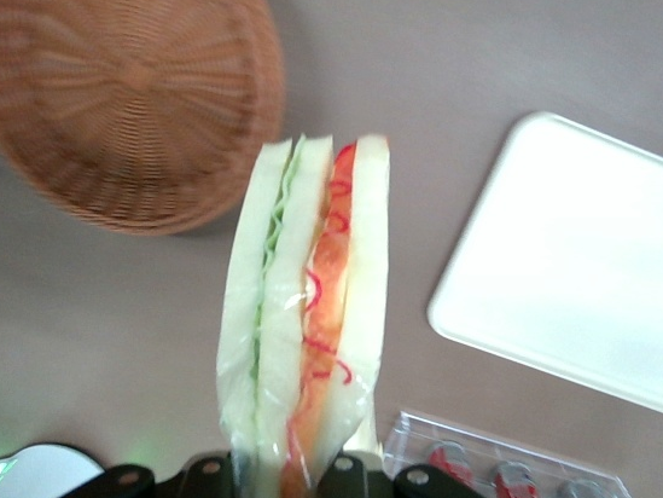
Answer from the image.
[request] Need to know the nearer one: the spot at pixel (634, 357) or the spot at pixel (87, 420).
[A] the spot at pixel (87, 420)
[B] the spot at pixel (634, 357)
[reply] B
[request] So how far away from us is the spot at pixel (326, 209) in this picture?
[A] 142 millimetres
[B] 291 millimetres
[reply] A
[request] Estimate how far the spot at pixel (445, 227) lies from the spot at pixel (326, 209) in the physical scene.
[A] 826 millimetres
[B] 171 millimetres
[C] 376 millimetres
[D] 78 millimetres
[reply] C
